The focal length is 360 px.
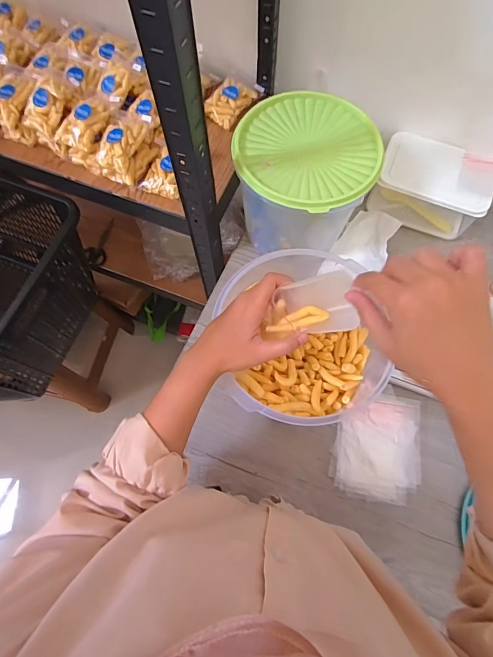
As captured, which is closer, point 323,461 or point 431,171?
point 323,461

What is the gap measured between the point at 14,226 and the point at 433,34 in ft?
3.455

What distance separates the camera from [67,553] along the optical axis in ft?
0.897

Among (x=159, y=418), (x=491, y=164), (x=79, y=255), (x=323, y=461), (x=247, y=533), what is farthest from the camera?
(x=79, y=255)

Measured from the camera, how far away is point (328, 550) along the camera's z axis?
31.5cm

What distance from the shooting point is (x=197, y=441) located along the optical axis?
1.790 feet

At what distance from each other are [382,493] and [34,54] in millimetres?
937

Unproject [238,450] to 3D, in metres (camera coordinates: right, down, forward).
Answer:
(-0.013, 0.184, 0.536)

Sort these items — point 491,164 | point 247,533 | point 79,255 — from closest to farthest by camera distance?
point 247,533, point 491,164, point 79,255

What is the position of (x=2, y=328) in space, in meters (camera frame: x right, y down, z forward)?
(-0.393, 0.000, 0.574)

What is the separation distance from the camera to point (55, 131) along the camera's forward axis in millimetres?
581

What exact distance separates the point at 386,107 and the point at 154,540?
702mm

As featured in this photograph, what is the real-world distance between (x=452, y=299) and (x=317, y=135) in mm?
391

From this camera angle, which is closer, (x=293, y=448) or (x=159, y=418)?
(x=159, y=418)

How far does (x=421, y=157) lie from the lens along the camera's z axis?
61.0 centimetres

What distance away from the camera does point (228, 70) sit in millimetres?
666

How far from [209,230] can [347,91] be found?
1.087 feet

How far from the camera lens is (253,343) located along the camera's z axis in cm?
34.8

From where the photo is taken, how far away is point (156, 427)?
350mm

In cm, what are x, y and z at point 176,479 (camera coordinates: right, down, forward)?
(-6.9, 14.9, 35.1)

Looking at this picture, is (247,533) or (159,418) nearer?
(247,533)

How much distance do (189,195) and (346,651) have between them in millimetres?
511

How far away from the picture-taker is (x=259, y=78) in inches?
25.09
